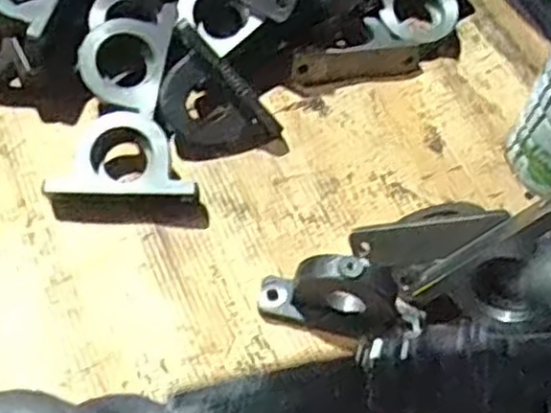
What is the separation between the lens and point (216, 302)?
701 millimetres

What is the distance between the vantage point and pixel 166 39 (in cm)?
77.8

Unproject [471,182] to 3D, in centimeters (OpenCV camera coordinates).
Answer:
(21.3, -2.6, 78.8)

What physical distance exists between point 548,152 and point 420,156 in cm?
13.6

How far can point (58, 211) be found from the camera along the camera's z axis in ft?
2.42

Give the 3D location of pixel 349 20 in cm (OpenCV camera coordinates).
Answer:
(8.6, -21.6, 85.2)

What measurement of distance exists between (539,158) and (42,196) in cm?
51.1

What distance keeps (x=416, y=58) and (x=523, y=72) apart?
12.7 centimetres

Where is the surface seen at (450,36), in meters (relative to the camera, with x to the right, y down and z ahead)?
(0.214, -0.207, 0.893)

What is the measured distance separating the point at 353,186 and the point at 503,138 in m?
0.18

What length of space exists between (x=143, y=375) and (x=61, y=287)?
0.383 feet

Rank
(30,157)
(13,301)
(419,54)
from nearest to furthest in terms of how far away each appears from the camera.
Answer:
1. (13,301)
2. (30,157)
3. (419,54)

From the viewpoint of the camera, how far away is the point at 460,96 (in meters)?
0.86

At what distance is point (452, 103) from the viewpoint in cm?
83.6

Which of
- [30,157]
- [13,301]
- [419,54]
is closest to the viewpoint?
[13,301]

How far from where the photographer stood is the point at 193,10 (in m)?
0.80

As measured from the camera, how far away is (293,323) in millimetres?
682

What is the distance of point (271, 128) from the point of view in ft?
2.57

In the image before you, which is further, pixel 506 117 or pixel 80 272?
pixel 506 117

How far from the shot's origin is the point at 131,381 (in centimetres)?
66.0

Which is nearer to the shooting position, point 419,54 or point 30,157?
point 30,157

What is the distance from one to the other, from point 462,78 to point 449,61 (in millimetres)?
25

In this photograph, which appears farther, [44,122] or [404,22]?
[404,22]
